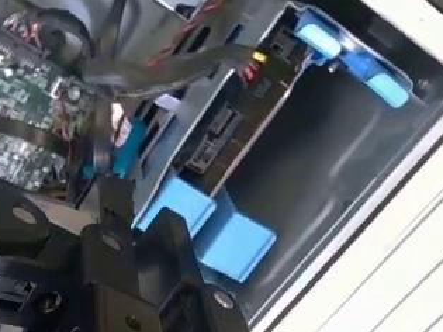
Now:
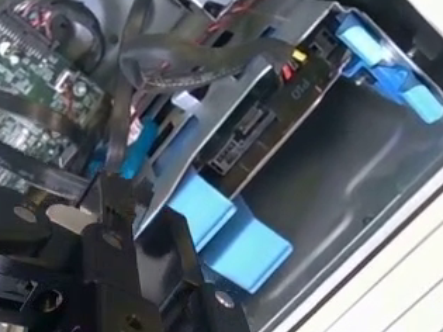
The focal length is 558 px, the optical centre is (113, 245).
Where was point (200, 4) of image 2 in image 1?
[171, 8]
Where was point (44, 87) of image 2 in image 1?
[40, 95]
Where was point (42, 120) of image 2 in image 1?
[28, 138]
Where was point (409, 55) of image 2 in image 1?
[369, 44]
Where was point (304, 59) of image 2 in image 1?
[264, 60]
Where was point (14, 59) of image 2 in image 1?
[9, 72]
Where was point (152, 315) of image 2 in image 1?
on the gripper
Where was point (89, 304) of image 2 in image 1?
on the gripper
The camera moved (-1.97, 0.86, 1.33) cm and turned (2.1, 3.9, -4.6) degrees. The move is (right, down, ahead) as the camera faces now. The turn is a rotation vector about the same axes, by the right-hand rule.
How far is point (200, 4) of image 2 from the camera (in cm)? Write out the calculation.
Same point in image 1: (171, 8)
Lens distortion: small
Without the rotation = (171, 8) rotated by (-2.1, -3.9, 4.6) degrees = (150, 37)
Parallax in x = 150 - 200 = -50 px
Pixels from centre = 150 - 113 = 37 px
Depth = (focal length * move right - pixels from centre * move ahead) / parallax = (558 * (-1.97) - 37 * 1.33) / (-50) = (-1099.26 - 49.21) / (-50) = -1148.47 / (-50) = 23.0 cm
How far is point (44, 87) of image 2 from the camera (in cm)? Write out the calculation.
Same point in image 1: (40, 95)
Lens distortion: small
Without the rotation = (40, 95) rotated by (-2.1, -3.9, 4.6) degrees = (13, 108)
Parallax in x = 13 - 44 = -31 px
Pixels from centre = 13 - 113 = -100 px
Depth = (focal length * move right - pixels from centre * move ahead) / parallax = (558 * (-1.97) - (-100) * 1.33) / (-31) = (-1099.26 - (-133)) / (-31) = -966.26 / (-31) = 31.2 cm
